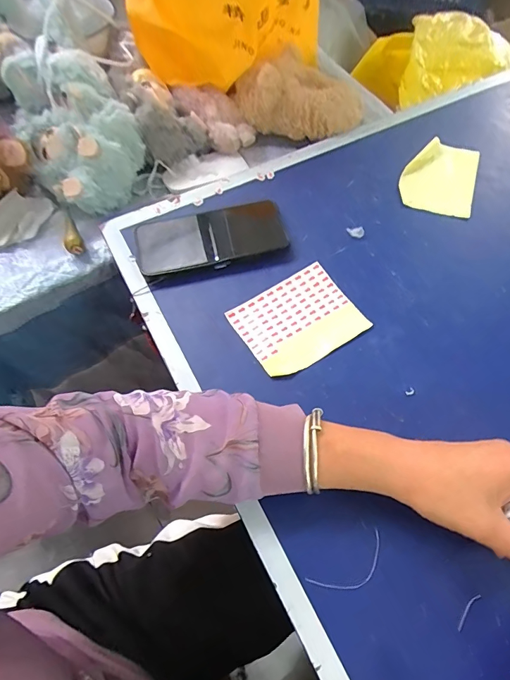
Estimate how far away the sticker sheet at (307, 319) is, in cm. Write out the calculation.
Opposite edges: (252, 354), (345, 295)
Real span across the view ≈ 11.8 cm
Span in pixels = sqrt((345 - 252)^2 + (354 - 295)^2) = 110 px
Focal length ≈ 390 px
Depth = focal length * real span / span in pixels = 390 * 11.8 / 110 = 41.8 cm
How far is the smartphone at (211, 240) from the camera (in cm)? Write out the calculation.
Opposite edges: (136, 253), (283, 224)
Real span across the view ≈ 17.3 cm
Span in pixels = sqrt((283 - 136)^2 + (253 - 224)^2) = 150 px
Depth = focal length * real span / span in pixels = 390 * 17.3 / 150 = 45.0 cm
